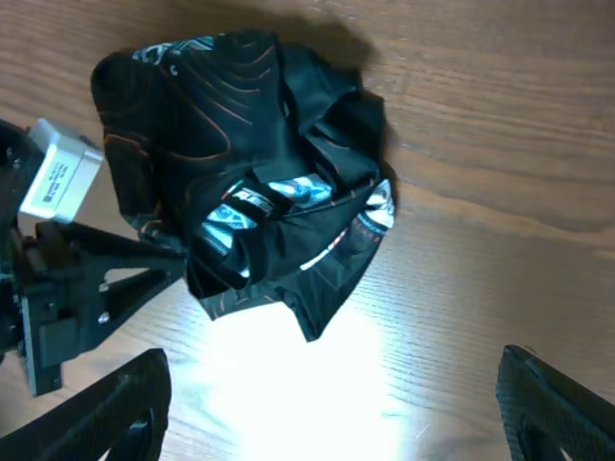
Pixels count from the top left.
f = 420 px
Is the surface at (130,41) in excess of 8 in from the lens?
Yep.
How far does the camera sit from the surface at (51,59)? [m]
0.369 m.
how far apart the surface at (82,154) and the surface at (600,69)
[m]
0.337 m.
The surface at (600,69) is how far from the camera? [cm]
28.1 cm.
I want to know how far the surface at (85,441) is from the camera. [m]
0.068 m.
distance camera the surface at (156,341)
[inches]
16.1 in.
